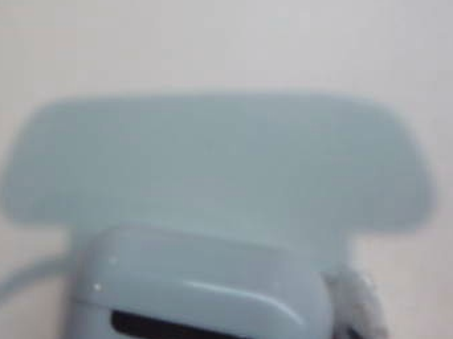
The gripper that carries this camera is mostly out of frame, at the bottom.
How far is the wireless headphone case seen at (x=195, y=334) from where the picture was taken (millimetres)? about 91 millimeters
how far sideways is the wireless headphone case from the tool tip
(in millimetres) right: 16 millimeters
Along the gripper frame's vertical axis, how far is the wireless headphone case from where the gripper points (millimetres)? up: 4 millimeters
